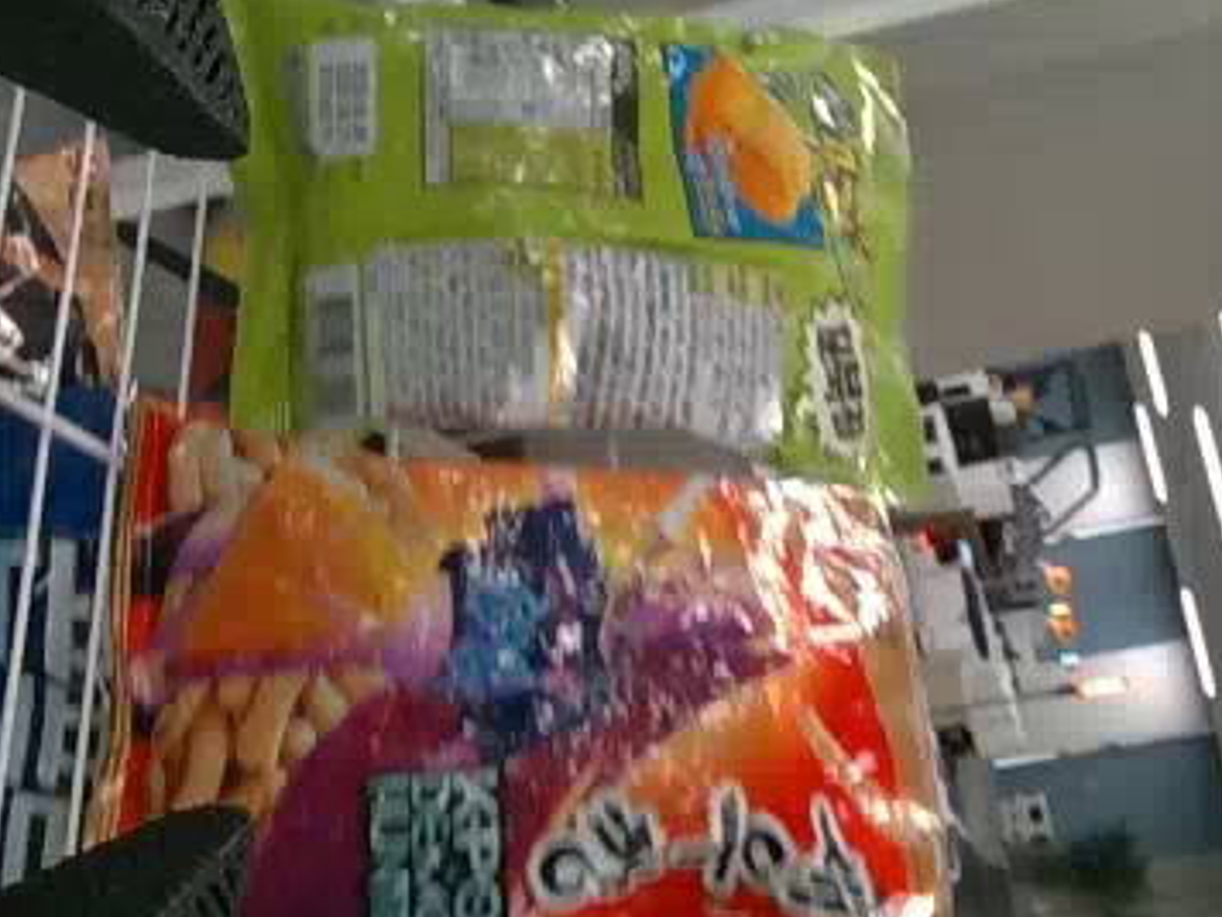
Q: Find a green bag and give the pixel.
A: (578, 228)
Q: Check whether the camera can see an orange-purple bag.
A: yes
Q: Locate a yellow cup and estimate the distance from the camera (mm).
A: no yellow cup visible
